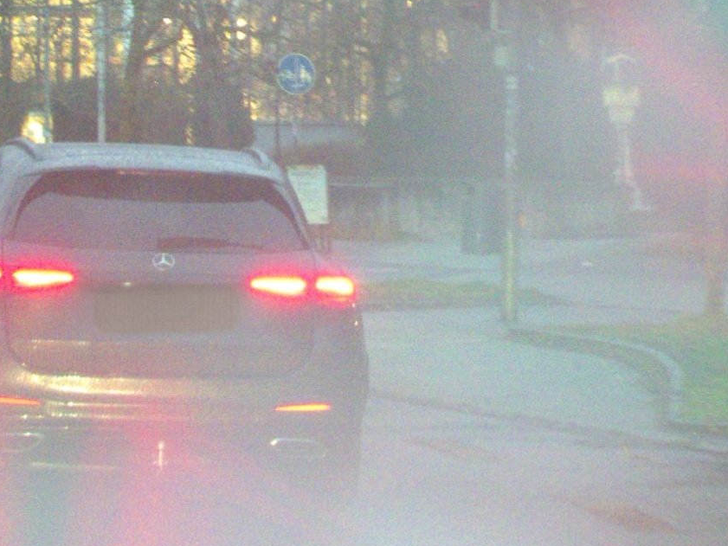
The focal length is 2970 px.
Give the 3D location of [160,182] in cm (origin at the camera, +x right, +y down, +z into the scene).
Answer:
(-79, -35, 1153)

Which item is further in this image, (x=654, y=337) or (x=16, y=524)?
(x=654, y=337)

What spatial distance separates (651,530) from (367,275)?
168 cm

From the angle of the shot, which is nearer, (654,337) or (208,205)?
(208,205)

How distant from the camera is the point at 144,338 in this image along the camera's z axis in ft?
37.9

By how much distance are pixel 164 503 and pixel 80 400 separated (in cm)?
53

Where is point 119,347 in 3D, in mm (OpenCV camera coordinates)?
(-946, 287, 11514)

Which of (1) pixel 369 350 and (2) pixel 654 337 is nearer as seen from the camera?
(1) pixel 369 350

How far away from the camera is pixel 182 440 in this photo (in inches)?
455

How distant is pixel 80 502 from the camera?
1147 centimetres

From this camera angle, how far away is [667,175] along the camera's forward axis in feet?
173

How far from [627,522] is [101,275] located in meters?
2.82

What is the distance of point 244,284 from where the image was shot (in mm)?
11582

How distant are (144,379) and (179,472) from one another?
385 millimetres

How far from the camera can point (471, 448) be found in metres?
11.6

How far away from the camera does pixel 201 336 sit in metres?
11.6

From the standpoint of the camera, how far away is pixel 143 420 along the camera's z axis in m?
11.5

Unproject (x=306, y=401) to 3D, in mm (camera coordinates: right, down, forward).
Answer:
(-226, 496, 11532)

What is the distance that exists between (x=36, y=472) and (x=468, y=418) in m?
1.69

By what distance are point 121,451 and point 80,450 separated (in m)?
0.16

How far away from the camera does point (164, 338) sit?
11531mm
